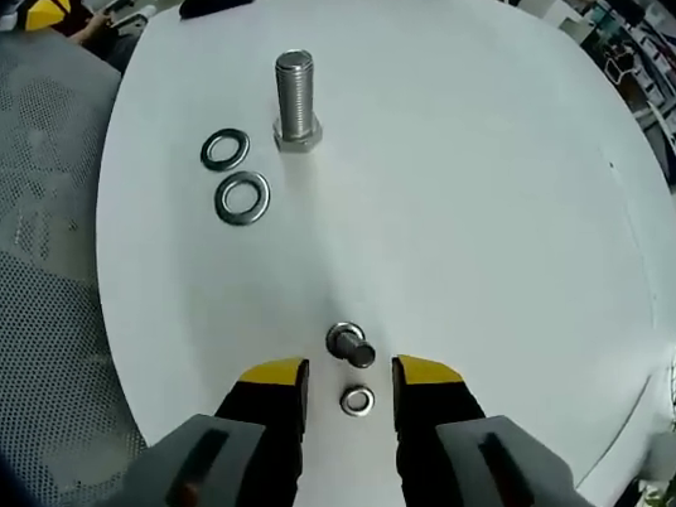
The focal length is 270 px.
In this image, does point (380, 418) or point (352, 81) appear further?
point (352, 81)

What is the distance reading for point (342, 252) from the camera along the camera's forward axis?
0.528 ft

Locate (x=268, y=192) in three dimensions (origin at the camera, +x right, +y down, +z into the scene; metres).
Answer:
(-0.045, -0.039, 0.164)

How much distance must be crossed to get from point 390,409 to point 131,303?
18.0 centimetres

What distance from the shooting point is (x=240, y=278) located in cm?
15.0

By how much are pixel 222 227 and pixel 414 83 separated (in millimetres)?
213

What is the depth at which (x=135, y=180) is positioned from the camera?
0.515 ft

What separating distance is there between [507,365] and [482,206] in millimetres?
123

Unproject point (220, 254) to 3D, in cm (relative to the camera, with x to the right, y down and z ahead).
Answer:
(-7.2, 0.1, 15.2)

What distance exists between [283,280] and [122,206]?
0.141m

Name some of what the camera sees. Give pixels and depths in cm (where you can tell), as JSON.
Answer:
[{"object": "small washer", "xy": [357, 400], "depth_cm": 14.0}, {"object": "short bolt", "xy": [348, 344]}, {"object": "stud", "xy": [295, 97], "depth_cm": 13.2}]

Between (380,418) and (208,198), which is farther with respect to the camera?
(208,198)

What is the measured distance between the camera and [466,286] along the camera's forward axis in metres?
0.165

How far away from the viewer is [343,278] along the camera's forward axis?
0.157m

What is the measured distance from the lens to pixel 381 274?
0.161 meters

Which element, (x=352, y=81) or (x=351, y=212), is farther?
(x=352, y=81)

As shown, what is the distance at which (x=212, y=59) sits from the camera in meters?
0.195

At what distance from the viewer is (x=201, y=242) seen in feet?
0.501
